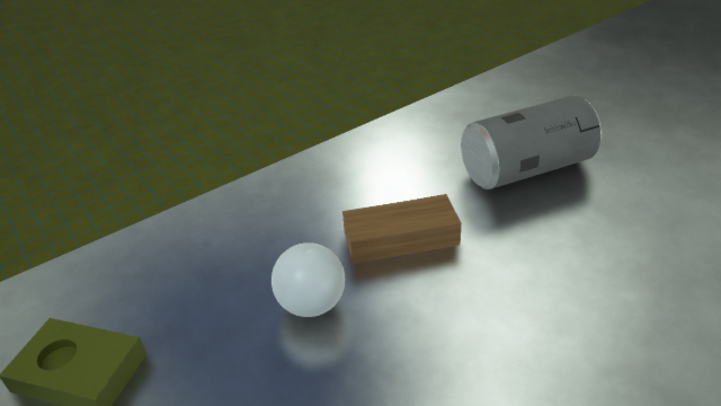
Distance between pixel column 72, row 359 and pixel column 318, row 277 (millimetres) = 183 millimetres
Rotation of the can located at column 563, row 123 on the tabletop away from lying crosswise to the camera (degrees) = 22°
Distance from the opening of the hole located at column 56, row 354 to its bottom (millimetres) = 8 millimetres
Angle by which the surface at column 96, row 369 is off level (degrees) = 0°
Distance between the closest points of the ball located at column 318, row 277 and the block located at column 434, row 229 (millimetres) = 27 millimetres
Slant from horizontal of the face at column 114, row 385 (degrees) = 89°
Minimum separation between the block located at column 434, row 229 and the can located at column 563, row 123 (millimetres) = 47 millimetres
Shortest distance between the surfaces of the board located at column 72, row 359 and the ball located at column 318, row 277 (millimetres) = 102 millimetres
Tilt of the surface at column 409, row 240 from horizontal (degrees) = 90°
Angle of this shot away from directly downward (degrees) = 52°
